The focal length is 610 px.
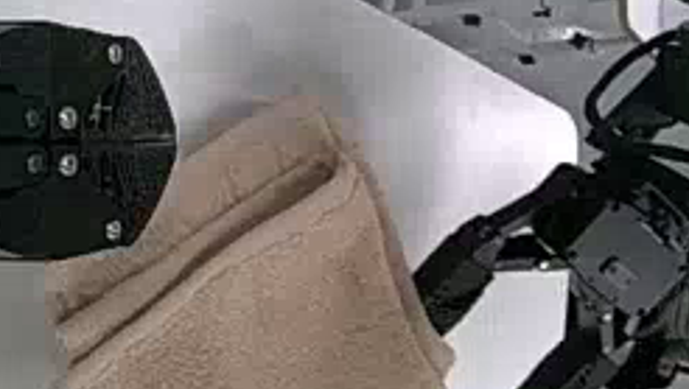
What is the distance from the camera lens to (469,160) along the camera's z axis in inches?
19.02

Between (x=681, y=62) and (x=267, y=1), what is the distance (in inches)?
9.83

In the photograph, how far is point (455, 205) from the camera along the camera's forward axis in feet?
1.551

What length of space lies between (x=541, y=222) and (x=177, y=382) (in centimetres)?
20.6

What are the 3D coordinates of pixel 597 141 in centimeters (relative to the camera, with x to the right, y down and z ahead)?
(15.8, -3.3, 36.7)

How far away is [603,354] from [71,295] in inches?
11.99

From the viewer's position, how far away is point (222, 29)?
0.307 m

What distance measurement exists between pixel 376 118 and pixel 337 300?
137 millimetres

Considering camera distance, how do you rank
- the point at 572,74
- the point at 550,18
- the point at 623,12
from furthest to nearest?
the point at 572,74 > the point at 550,18 > the point at 623,12

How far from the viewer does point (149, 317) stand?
0.253 metres

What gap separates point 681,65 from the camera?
1.151 feet

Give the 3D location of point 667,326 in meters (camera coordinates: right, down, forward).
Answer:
(0.945, 0.383, 1.755)

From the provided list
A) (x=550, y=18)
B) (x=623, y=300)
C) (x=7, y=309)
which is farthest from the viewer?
(x=550, y=18)

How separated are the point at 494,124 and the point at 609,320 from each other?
0.648 feet

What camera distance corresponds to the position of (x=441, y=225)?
18.06 inches

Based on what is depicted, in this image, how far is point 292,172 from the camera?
0.966 feet

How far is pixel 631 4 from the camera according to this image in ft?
3.120

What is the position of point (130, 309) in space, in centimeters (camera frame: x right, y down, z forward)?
(-8.6, 4.5, 25.5)

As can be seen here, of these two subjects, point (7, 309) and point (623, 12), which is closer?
point (7, 309)

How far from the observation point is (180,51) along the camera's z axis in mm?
291

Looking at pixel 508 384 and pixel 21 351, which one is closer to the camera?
pixel 21 351

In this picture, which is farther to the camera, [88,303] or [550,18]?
[550,18]

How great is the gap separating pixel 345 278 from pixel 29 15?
18.3 centimetres
